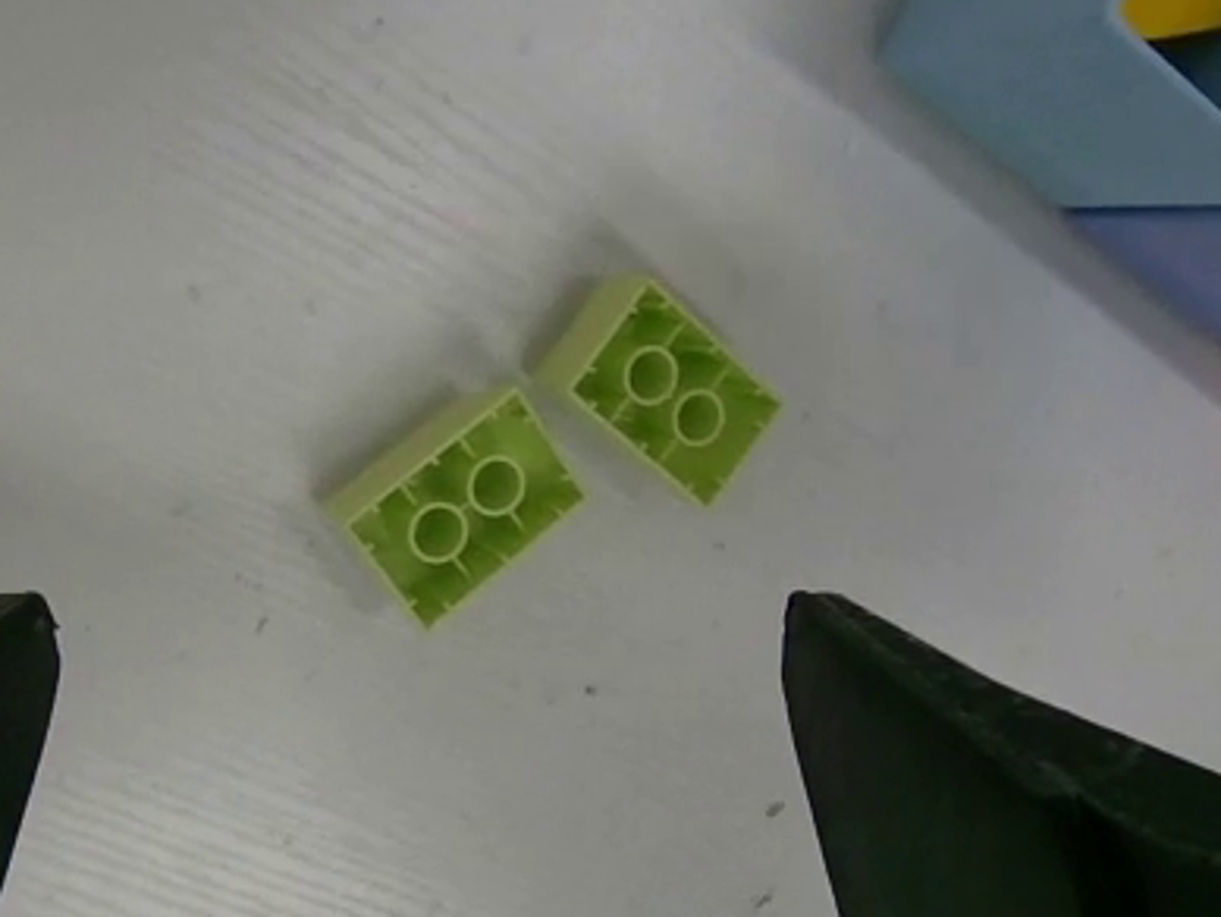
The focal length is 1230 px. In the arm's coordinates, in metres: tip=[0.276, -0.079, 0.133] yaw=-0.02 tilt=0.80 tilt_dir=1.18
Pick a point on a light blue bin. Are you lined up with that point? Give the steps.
Light blue bin: pixel (1009, 36)
Spot straight below the gripper: (228, 477)
Gap right in the picture: about 0.158 m
Gap up in the picture: about 0.091 m
Picture right, in the arm's axes = (cos(yaw), sin(yaw)) = (cos(-0.02), sin(-0.02)) = (1.000, -0.020)
Picture up, in the arm's axes = (-sin(yaw), cos(yaw)) = (0.020, 1.000)
Move = gap right * picture right + gap up * picture up = 0.158 * (1.000, -0.020) + 0.091 * (0.020, 1.000) = (0.160, 0.088) m
Goal = tip + move = (0.276, -0.079) + (0.160, 0.088) = (0.436, 0.009) m
Length of the move = sqrt(0.160^2 + 0.088^2) = 0.183 m
Lined up (within 0.02 m)? 0.183 >= 0.02, so no
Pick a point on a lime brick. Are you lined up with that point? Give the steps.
Lime brick: pixel (641, 359)
Spot straight below the gripper: (228, 477)
Gap right in the picture: about 0.092 m
Gap up in the picture: about 0.024 m
Picture right, in the arm's axes = (cos(yaw), sin(yaw)) = (cos(-0.02), sin(-0.02)) = (1.000, -0.020)
Picture up, in the arm's axes = (-sin(yaw), cos(yaw)) = (0.020, 1.000)
Move = gap right * picture right + gap up * picture up = 0.092 * (1.000, -0.020) + 0.024 * (0.020, 1.000) = (0.092, 0.022) m
Goal = tip + move = (0.276, -0.079) + (0.092, 0.022) = (0.368, -0.057) m
Length of the move = sqrt(0.092^2 + 0.022^2) = 0.095 m
Lined up (within 0.02 m)? 0.095 >= 0.02, so no
